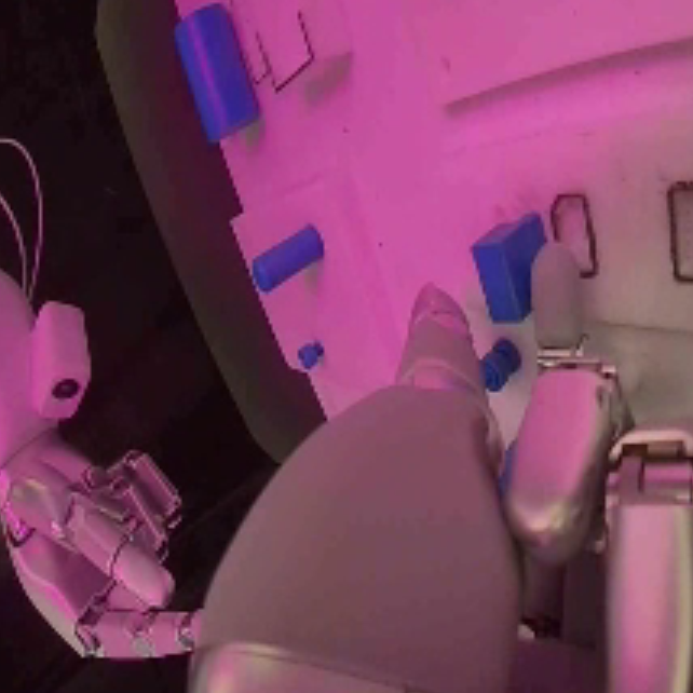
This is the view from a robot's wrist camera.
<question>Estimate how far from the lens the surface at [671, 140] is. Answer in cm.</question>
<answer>8.9 cm or so.</answer>
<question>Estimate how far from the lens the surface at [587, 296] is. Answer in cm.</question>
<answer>13.0 cm or so.</answer>
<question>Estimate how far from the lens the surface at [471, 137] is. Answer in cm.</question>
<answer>15.0 cm or so.</answer>
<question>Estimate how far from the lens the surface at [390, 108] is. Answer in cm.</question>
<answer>17.6 cm or so.</answer>
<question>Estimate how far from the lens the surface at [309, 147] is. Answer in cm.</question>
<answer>23.5 cm or so.</answer>
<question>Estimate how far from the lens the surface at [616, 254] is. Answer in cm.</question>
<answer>11.5 cm or so.</answer>
